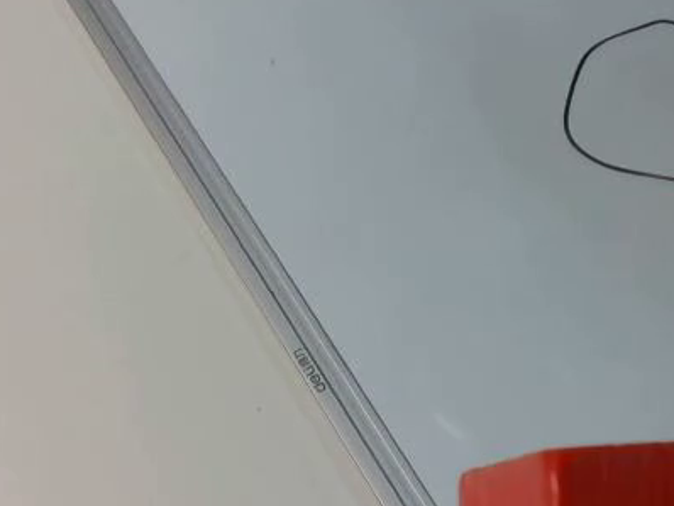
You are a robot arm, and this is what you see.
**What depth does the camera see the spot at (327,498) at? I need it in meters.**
roughly 0.395 meters

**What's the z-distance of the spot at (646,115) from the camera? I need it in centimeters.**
roughly 47.3 centimeters

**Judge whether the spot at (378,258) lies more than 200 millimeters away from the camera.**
yes

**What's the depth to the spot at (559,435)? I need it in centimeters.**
roughly 40.0 centimeters

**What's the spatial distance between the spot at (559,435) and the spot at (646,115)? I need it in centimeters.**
roughly 16.1 centimeters

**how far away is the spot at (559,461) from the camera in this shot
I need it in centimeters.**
roughly 10.9 centimeters

